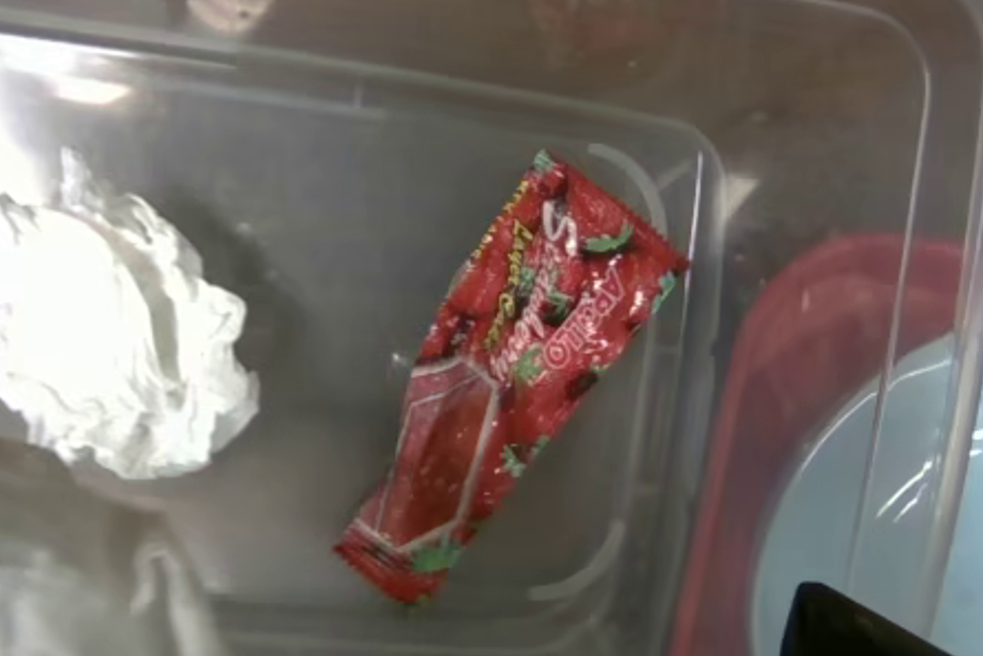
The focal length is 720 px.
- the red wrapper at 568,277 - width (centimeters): 4.7
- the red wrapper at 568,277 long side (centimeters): 13.3
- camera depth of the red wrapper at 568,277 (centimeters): 21.1
